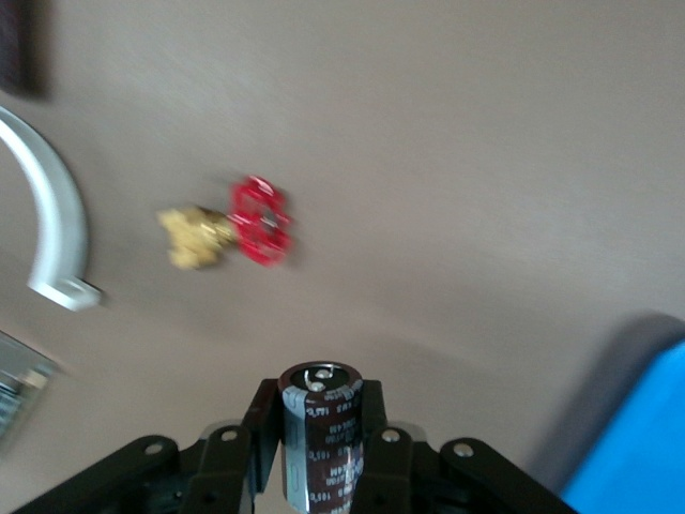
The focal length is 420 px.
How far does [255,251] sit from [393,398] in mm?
149

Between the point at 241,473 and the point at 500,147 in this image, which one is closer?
the point at 241,473

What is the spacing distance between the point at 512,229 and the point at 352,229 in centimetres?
10.6

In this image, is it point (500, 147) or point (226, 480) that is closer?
point (226, 480)

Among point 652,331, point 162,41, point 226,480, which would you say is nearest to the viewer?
point 226,480

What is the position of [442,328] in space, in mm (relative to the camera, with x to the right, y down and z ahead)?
(67, 46, 286)

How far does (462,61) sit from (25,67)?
0.26 m

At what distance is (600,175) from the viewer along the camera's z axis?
0.27m

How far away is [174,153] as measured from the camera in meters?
0.26

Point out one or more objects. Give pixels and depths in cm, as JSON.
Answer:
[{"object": "capacitor", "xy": [320, 429], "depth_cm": 13.9}]

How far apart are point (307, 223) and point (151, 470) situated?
0.19m

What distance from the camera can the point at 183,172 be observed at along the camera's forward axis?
0.26m

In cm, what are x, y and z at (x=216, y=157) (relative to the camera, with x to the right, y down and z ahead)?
(-8.2, -6.5, 26.1)

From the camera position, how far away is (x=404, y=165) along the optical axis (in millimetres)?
264

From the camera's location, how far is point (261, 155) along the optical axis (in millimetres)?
261

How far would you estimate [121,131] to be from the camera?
0.26 metres

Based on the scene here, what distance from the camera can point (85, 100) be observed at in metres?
0.25

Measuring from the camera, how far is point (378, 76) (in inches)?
9.98
